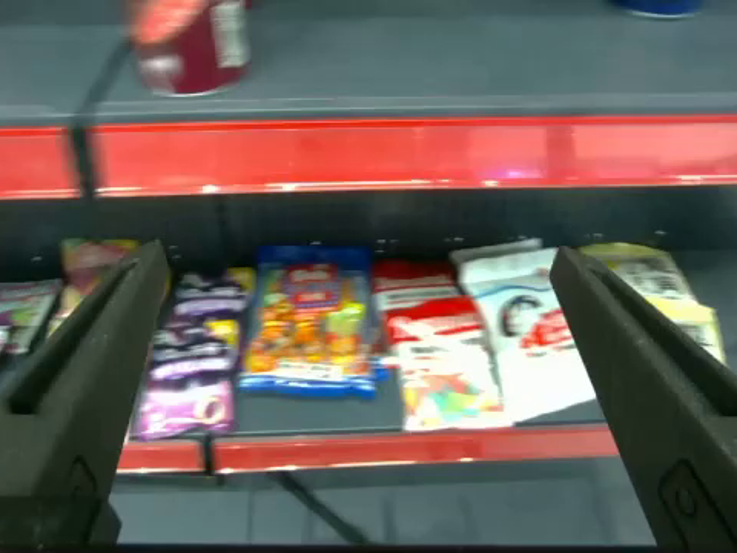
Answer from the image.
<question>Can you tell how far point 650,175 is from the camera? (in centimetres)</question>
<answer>Maybe 31.3 centimetres.</answer>
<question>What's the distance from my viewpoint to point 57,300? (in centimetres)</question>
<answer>The depth is 68.1 centimetres.</answer>
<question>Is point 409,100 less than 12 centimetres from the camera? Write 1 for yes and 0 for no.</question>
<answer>0</answer>
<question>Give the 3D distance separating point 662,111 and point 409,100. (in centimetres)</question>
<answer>Best guess: 14.3 centimetres.</answer>
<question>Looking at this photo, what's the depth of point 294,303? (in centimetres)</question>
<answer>It's 65.5 centimetres away.</answer>
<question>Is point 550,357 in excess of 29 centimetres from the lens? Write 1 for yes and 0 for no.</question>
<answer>1</answer>
